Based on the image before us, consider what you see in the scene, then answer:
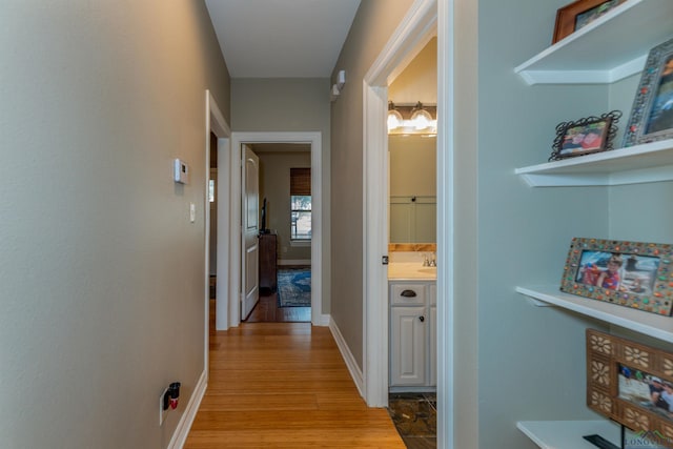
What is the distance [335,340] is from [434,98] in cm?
235

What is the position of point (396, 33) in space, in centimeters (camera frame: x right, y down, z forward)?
(29, -91, 172)

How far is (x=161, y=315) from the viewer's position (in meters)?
1.60

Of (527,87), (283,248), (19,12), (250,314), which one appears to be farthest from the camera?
(283,248)

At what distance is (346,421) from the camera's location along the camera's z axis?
6.84ft

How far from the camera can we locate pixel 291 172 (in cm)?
807

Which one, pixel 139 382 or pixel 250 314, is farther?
pixel 250 314

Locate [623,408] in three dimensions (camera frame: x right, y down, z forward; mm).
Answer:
(705, 453, 894)

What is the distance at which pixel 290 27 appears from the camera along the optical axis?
9.34 ft

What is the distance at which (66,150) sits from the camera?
2.92ft

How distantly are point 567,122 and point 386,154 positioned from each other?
1216mm

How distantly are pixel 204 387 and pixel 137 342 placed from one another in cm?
127

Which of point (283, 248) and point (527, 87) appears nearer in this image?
point (527, 87)

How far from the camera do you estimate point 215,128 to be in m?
3.33

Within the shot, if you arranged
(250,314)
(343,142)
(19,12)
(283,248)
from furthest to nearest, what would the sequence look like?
(283,248) > (250,314) > (343,142) > (19,12)

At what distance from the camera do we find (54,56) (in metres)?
0.84

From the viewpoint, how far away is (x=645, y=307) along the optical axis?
78cm

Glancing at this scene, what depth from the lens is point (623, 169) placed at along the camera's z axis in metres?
1.00

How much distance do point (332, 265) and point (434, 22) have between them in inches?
104

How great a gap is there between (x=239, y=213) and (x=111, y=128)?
8.95 feet

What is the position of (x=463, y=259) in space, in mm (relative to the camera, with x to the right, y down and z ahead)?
(400, 109, 1146)

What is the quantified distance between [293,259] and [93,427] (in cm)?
724

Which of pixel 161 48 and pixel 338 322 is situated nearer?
pixel 161 48
